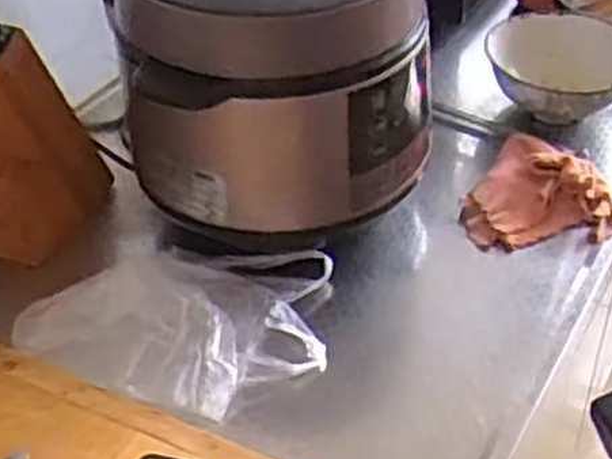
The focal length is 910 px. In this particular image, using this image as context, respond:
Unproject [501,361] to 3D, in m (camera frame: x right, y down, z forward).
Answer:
(0.176, 0.119, 0.804)

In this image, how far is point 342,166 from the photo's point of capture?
32.25 inches

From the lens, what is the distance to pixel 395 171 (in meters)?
0.86

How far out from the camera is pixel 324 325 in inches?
33.03

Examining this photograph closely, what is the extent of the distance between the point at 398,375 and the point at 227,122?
263mm

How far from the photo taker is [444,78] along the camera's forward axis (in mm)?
1161

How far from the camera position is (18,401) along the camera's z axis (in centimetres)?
74.7

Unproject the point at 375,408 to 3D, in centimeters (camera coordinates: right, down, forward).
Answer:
(5.9, 15.3, 77.2)

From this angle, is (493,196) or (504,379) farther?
(493,196)

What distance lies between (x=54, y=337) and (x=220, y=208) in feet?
0.61

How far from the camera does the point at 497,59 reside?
1058 millimetres

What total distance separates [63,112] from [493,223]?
0.44 metres

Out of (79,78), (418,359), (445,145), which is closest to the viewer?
(418,359)

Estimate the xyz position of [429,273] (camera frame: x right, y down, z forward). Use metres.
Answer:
(0.122, 0.043, 0.894)

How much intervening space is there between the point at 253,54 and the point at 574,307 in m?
0.38

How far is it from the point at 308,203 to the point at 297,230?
0.103 feet

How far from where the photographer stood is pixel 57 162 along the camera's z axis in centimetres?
93.1

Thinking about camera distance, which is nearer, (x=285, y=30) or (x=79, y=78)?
(x=285, y=30)

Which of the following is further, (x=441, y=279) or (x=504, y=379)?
(x=441, y=279)

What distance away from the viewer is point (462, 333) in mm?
837

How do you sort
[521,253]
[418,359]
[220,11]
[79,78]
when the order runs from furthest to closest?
1. [79,78]
2. [521,253]
3. [418,359]
4. [220,11]

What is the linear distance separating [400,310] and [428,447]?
0.524 feet

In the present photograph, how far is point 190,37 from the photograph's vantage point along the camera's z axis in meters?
0.76
